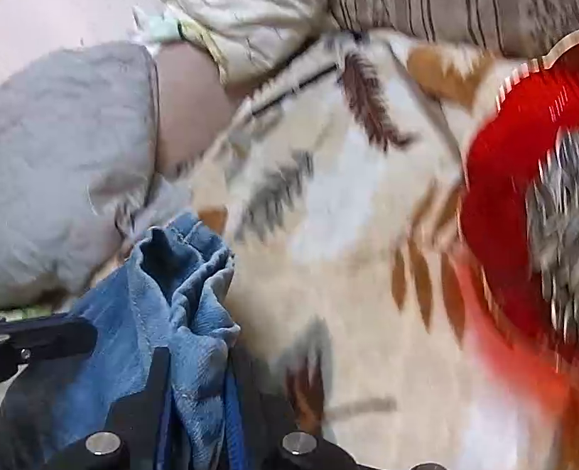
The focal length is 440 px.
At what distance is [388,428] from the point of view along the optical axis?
0.18m

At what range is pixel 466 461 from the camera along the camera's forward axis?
0.15 meters

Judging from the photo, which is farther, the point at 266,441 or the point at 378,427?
the point at 378,427

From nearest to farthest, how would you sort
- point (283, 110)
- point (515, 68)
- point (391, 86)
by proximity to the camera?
point (515, 68), point (391, 86), point (283, 110)

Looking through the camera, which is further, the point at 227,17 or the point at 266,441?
the point at 227,17

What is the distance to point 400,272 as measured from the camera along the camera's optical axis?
24.7cm

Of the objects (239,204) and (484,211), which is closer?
(484,211)

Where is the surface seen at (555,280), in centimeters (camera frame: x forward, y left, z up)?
(16.8, -12.0, -1.9)

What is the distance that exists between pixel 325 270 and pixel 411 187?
8.2 centimetres

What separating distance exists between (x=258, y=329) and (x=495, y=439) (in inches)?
7.07

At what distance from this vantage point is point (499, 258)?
17.6 centimetres

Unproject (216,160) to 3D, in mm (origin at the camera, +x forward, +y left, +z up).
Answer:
(572, 96, 100)

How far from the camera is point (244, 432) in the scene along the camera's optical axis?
3.23 inches

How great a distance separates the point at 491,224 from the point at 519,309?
43 mm

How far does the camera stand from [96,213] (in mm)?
503

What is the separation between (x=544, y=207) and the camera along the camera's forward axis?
0.19 meters

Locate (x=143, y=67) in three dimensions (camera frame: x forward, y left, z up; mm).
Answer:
(612, 216, 261)

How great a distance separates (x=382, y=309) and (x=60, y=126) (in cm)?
50.5

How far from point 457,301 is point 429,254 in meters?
0.04

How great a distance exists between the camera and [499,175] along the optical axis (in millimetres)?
204

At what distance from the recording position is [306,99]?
0.52 metres

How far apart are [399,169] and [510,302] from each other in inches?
6.65

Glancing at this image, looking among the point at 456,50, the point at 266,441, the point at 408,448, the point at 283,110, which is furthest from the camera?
the point at 283,110
